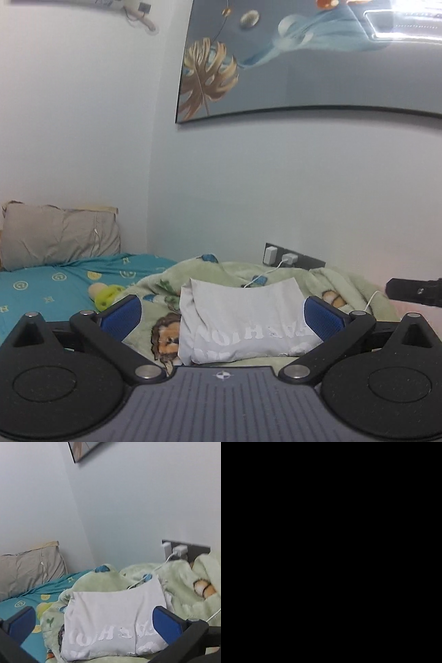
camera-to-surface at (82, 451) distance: 1.154m
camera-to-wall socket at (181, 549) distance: 0.726m
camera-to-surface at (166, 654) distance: 0.065m
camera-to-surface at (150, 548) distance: 0.984m
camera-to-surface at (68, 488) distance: 1.607m
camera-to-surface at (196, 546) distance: 0.689m
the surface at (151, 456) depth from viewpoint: 0.736m
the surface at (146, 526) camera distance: 0.951m
